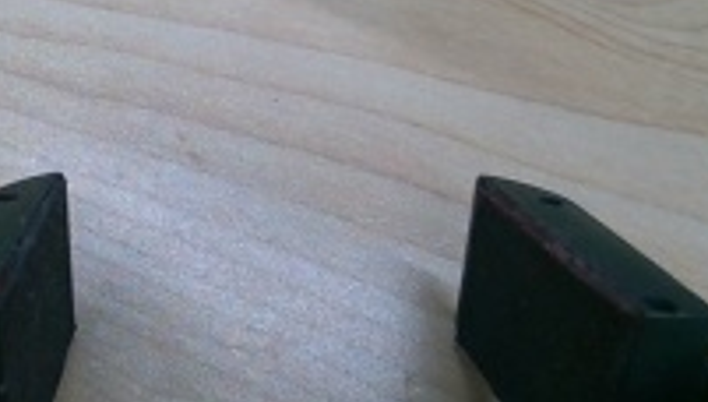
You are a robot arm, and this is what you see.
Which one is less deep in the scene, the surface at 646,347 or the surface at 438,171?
The surface at 646,347
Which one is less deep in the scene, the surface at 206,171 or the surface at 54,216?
The surface at 54,216
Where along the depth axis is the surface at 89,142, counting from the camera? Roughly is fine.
Approximately 120 mm
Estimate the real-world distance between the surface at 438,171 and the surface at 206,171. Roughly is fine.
Approximately 37 mm
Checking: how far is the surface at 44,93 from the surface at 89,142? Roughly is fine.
Approximately 13 mm
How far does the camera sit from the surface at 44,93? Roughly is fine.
Approximately 123 mm
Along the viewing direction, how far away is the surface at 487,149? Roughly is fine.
Approximately 132 mm
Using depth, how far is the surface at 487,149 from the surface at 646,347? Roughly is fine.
Approximately 64 mm
